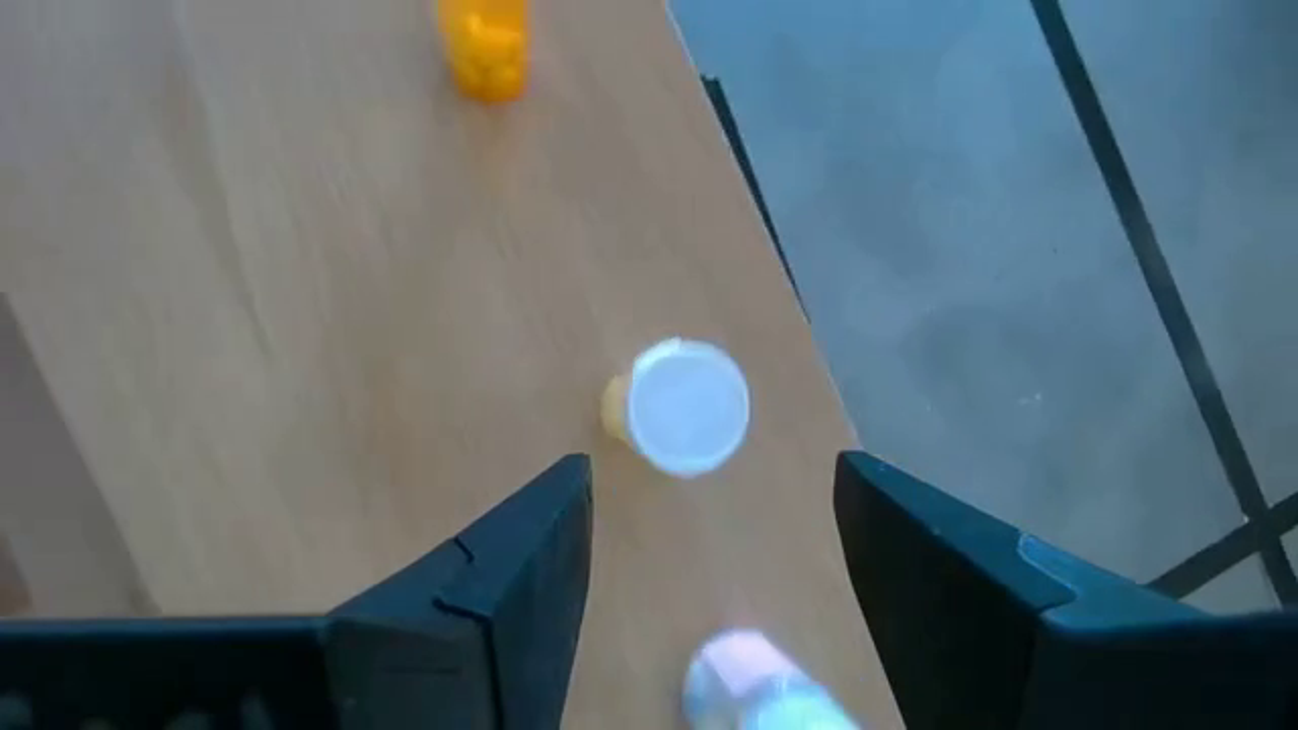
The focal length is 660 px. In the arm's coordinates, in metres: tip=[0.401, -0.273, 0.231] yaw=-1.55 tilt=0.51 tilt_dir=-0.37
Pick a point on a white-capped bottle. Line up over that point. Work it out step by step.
White-capped bottle: pixel (688, 408)
Where the gripper would land: (688, 470)
Offset right in the image ≈ 0.000 m
Offset up in the image ≈ 0.013 m
Image right, in the arm's axes = (cos(yaw), sin(yaw)) = (cos(-1.55), sin(-1.55)) = (0.021, -1.000)
Image up, in the arm's axes = (-sin(yaw), cos(yaw)) = (1.000, 0.021)
Move = offset right × image right + offset up × image up = 0.000 × (0.021, -1.000) + 0.013 × (1.000, 0.021) = (0.013, 0.000) m
New position = tip + move = (0.401, -0.273) + (0.013, 0.000) = (0.414, -0.273) m
Distance to move = √(0.013² + 0.000²) = 0.013 m
Lined up before the move (within 0.02 m)? 0.013 < 0.02, so yes
